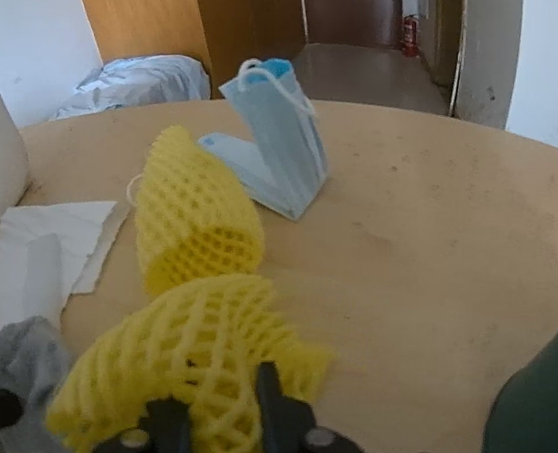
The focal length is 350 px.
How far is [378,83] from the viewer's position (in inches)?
96.80

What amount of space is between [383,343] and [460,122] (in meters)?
0.263

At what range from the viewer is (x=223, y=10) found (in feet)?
4.894

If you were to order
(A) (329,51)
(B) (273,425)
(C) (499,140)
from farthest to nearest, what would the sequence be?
(A) (329,51)
(C) (499,140)
(B) (273,425)

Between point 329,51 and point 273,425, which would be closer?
point 273,425

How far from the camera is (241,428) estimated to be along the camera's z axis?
0.083m

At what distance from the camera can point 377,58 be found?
3015 millimetres

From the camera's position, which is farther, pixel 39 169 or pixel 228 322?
pixel 39 169

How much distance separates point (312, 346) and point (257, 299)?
42mm

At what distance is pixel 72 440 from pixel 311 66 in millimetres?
3122

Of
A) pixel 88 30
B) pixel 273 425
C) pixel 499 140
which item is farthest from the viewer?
pixel 88 30

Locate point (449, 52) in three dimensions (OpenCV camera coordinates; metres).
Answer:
(1.335, -1.365, 2.221)

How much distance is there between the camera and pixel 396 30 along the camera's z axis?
123.78 inches

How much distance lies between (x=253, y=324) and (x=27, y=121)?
1.496 m

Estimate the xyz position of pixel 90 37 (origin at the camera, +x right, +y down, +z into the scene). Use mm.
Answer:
(-865, -981, 1366)

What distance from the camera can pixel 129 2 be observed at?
1.257m

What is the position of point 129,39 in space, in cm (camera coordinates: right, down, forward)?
(-66.1, -92.8, 139.5)

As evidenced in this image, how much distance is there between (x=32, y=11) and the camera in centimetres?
99.4

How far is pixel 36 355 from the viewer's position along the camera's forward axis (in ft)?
0.371

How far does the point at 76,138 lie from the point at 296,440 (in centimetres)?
39.4

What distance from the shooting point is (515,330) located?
14.3 cm

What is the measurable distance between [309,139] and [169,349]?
0.442 ft

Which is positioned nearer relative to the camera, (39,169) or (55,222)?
(55,222)
